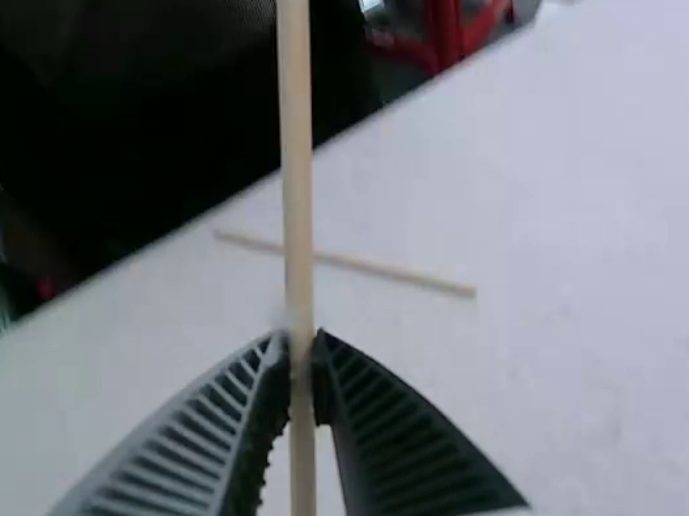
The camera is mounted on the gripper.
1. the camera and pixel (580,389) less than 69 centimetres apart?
yes
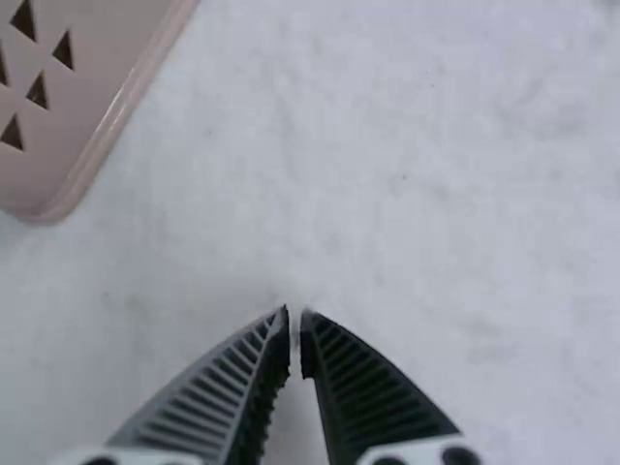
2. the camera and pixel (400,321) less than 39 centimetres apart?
yes
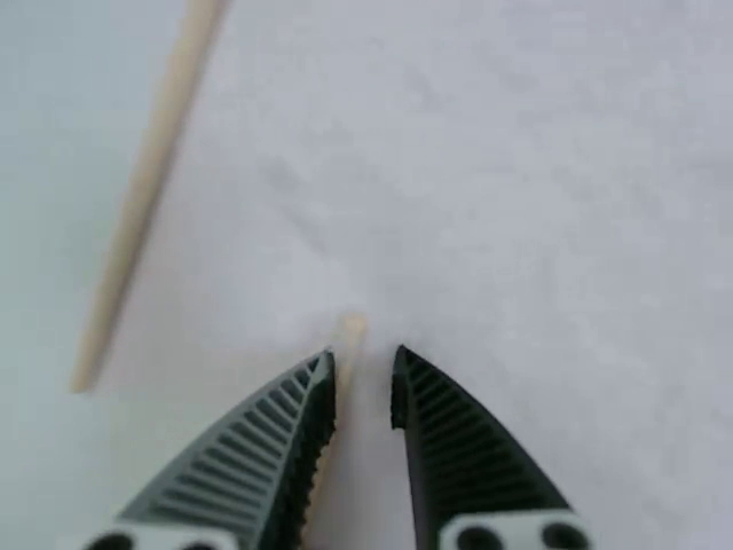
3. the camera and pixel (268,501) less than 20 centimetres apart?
yes
